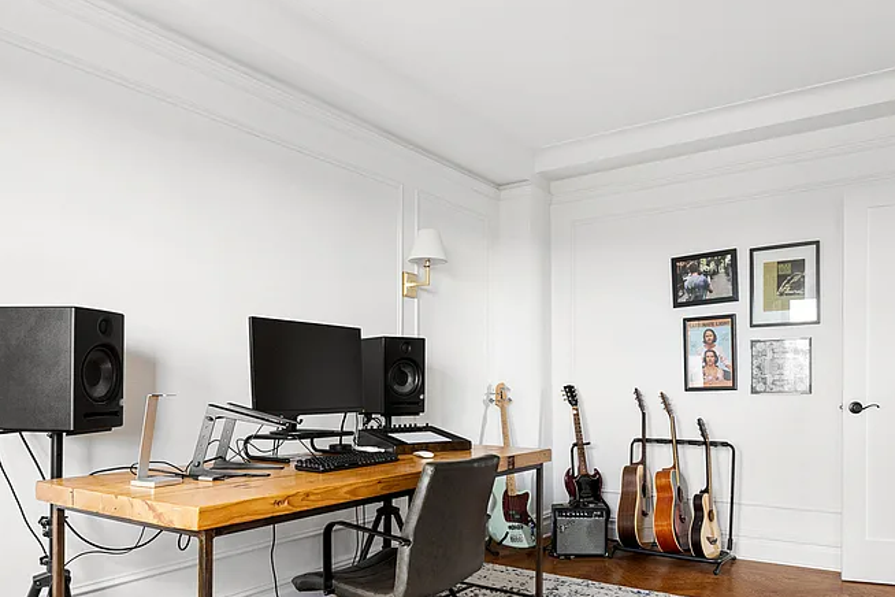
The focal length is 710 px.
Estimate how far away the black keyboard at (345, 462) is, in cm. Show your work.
Endpoints: (293, 467), (394, 451)
True size ≈ 38.3 cm
Apparent size = √((394 - 293)² + (467 - 451)²) = 102 px
Distance = focal length × true size / apparent size = 710 × 38.3 / 102 = 266.6 cm
